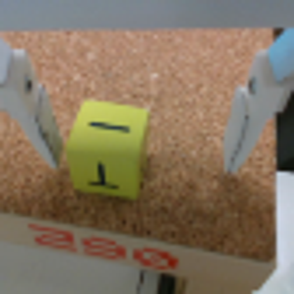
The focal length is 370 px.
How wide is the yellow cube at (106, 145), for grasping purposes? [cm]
About 3.3 centimetres

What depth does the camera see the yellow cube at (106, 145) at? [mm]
About 162 millimetres

